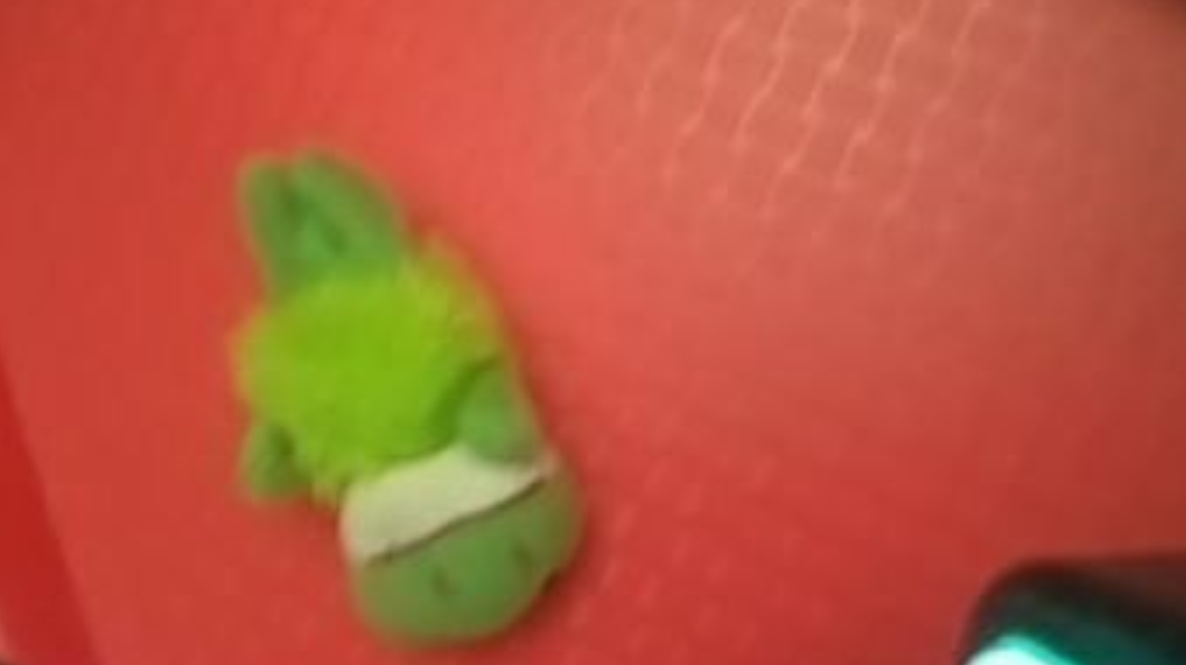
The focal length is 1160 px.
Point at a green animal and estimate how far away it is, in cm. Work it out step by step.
Position in the image: (372, 365)
Endpoints: (258, 158), (479, 638)
Size in pixels = √((479 − 258)² + (638 − 158)²) = 528 px
Real size ≈ 7.7 cm
Distance = focal length × real size / size in pixels = 1160 × 7.7 / 528 = 16.9 cm
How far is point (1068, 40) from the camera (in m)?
0.166
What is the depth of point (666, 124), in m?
0.181
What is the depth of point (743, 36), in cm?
17.8
